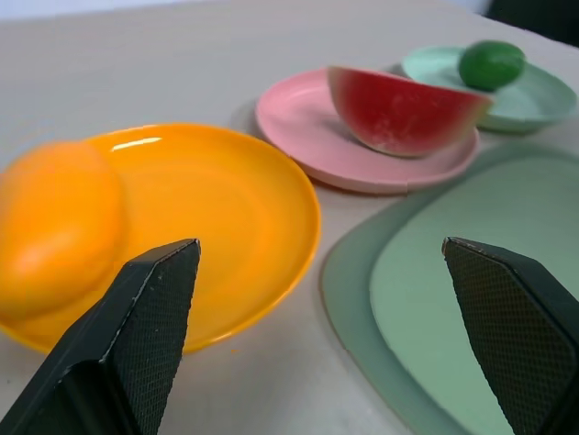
What's the range from the camera to the spot at [373, 275], in meters? Round it. Digits only. Answer: 0.21
Taking depth into account, what's the distance between the spot at [465, 270] and the spot at [257, 249], in meters? Round it. Digits only. Answer: 0.15
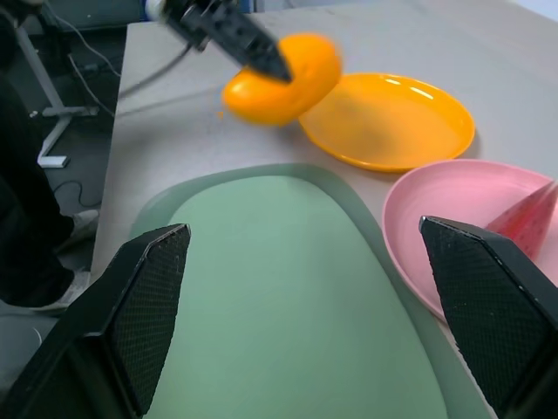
What's the range from the camera to the spot at [287, 346], in meters? Round it. Digits only. Answer: 0.23
Taking depth into account, what's the distance between the spot at [307, 59] and the spot at [452, 143], in meters? Round it. Digits only. Answer: 0.20
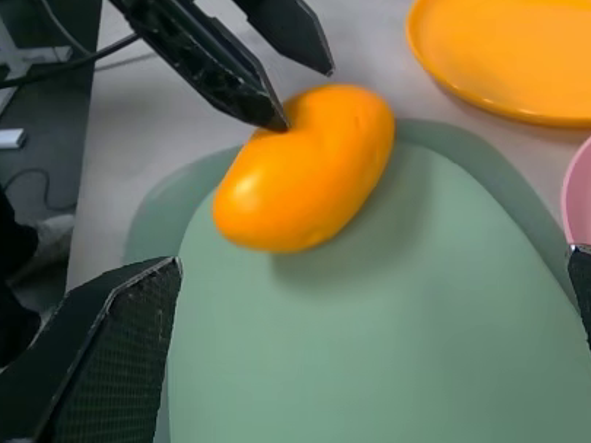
What's the range from the camera to the spot at [463, 82], in meters? Round it. Digits only. Answer: 0.35
Taking depth into account, what's the distance between the spot at [489, 232] and the spot at [441, 110], in meters? Round it. Digits only. Answer: 0.10
